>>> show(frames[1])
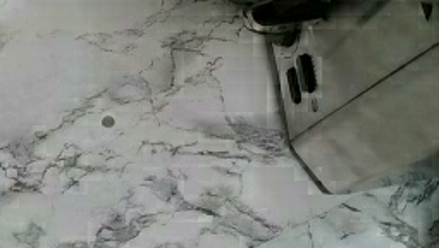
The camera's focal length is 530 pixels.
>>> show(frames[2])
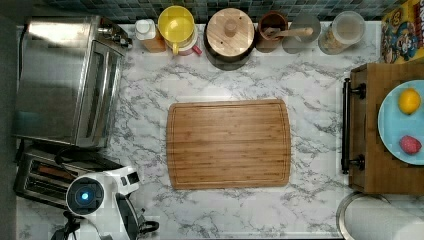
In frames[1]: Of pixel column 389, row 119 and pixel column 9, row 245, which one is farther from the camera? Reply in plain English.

Looks like pixel column 9, row 245.

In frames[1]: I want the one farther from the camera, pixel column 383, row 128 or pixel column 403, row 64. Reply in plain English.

Probably pixel column 383, row 128.

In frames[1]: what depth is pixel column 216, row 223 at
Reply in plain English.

Approximately 10.3 inches.

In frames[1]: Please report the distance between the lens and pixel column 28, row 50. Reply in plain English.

The camera is 10.4 inches from pixel column 28, row 50.

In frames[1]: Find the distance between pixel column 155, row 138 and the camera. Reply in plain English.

It's 10.5 inches away.

